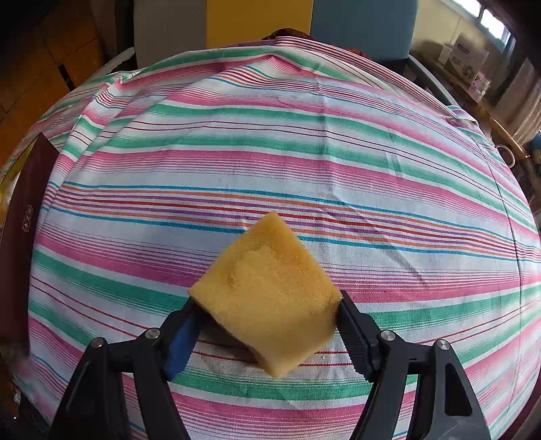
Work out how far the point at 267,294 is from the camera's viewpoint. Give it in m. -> 0.093 m
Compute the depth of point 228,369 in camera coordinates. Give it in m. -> 0.101 m
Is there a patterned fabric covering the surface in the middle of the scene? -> Yes
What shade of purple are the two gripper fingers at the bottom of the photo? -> They are black, not purple.
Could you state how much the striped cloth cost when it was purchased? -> The price of the cloth cannot be determined from the photo.
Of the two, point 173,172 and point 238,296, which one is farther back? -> Point 173,172
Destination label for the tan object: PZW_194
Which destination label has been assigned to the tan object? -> The destination label assigned to the tan object is PZW_194.
